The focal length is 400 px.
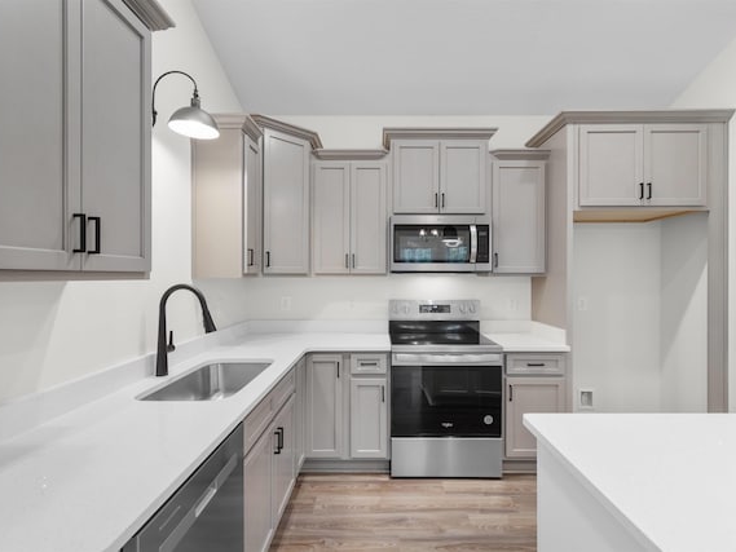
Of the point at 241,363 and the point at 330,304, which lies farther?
the point at 330,304

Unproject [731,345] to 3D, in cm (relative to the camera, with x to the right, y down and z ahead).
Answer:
(247, 47, 264)

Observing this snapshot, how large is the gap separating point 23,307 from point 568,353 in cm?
295

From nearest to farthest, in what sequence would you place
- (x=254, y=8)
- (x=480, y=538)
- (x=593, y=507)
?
(x=593, y=507), (x=480, y=538), (x=254, y=8)

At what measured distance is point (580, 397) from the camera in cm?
337

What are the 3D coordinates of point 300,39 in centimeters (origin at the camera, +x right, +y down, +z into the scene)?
(-49, -172, 288)

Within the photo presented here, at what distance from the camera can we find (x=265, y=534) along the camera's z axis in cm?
184

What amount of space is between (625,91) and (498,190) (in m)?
1.37

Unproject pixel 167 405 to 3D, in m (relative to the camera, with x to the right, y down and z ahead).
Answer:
(-0.77, 0.50, 1.54)

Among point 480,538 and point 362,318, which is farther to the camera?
point 362,318

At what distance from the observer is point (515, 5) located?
103 inches

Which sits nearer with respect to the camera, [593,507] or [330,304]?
[593,507]

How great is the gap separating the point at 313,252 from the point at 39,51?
90.7 inches

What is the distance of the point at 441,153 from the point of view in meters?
3.05

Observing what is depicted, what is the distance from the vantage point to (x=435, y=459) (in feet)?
9.00

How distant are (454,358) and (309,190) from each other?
1692mm

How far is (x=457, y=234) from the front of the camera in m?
3.02

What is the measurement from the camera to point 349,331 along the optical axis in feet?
11.3

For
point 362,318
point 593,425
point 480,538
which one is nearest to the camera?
point 593,425

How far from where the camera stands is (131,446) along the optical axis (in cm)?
116

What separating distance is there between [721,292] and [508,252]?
1.41 meters

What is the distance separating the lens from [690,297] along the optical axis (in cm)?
294

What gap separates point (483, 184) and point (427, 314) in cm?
115
